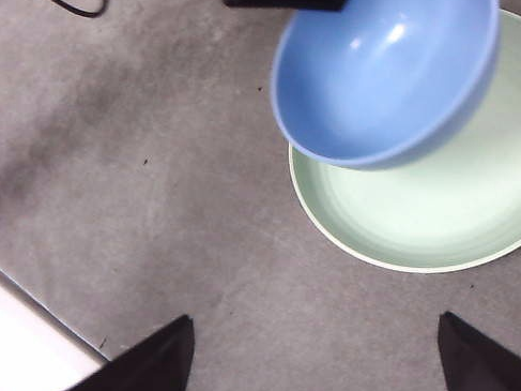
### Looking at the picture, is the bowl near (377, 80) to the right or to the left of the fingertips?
Right

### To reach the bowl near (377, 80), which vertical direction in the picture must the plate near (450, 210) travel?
Up

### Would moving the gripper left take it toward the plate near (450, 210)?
No

